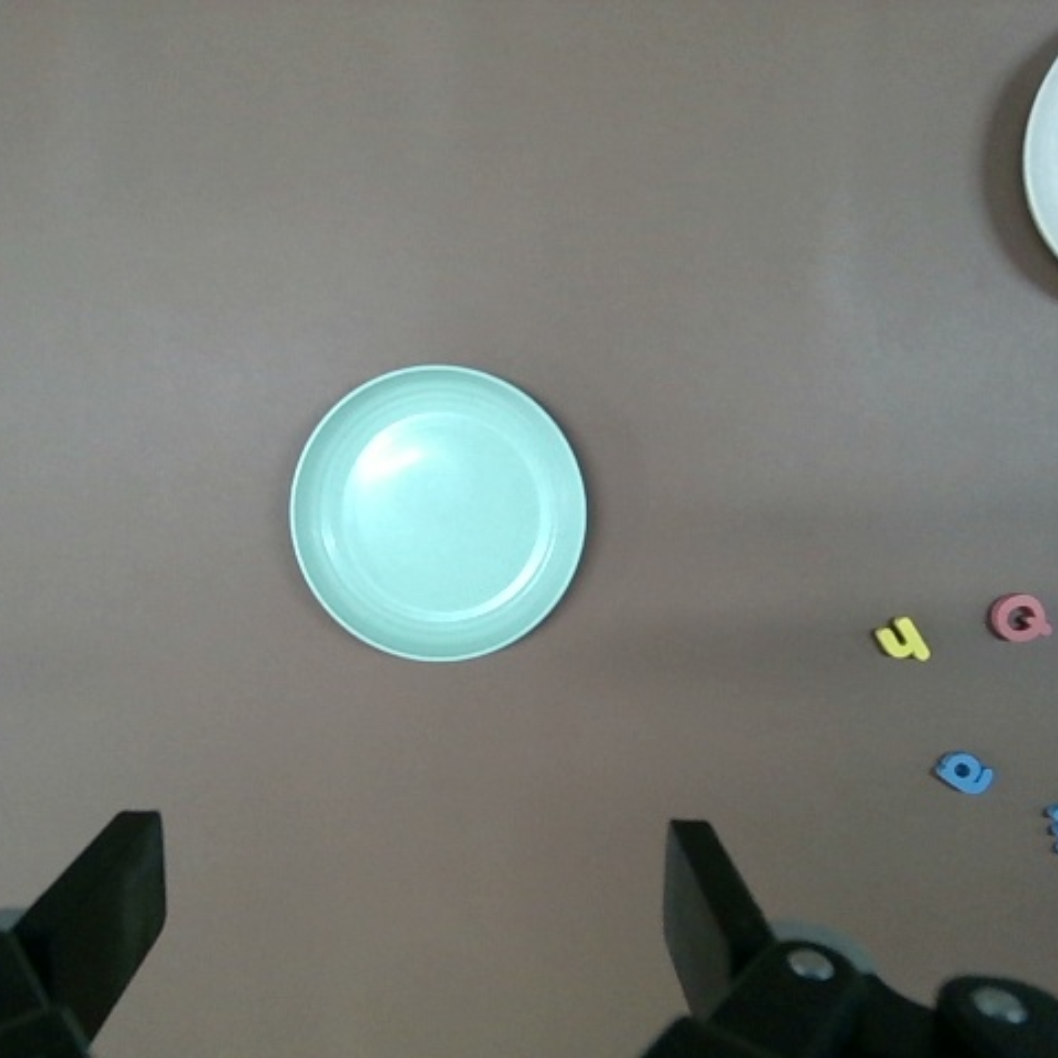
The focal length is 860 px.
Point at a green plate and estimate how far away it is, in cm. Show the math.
Position in the image: (441, 510)
Endpoints: (289, 513), (587, 513)
Size in the image = 587 - 289 = 298 px
True size ≈ 20.1 cm
Distance from the camera = focal length × true size / size in the image = 860 × 20.1 / 298 = 58.0 cm
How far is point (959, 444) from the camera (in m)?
0.577
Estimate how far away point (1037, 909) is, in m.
0.607
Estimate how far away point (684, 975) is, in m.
0.137
